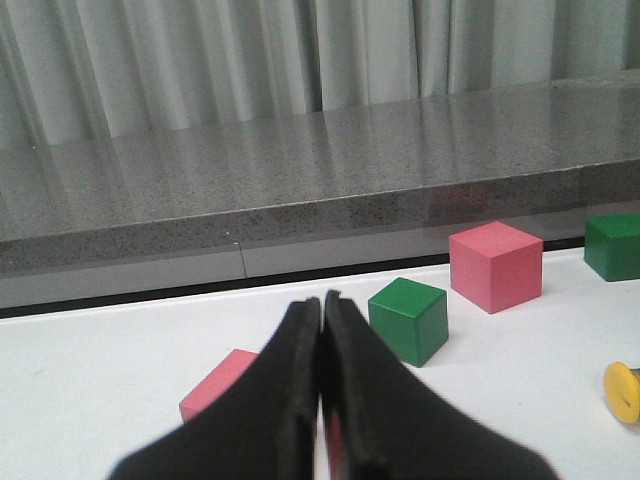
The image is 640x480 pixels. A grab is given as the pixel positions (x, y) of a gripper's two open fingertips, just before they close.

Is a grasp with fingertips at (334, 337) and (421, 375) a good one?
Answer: No

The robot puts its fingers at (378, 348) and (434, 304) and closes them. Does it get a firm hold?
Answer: Yes

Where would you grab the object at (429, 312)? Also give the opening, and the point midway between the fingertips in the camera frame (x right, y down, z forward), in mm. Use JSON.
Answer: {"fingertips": [[362, 337], [454, 312]], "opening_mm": 85, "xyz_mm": [76, 90, 427]}

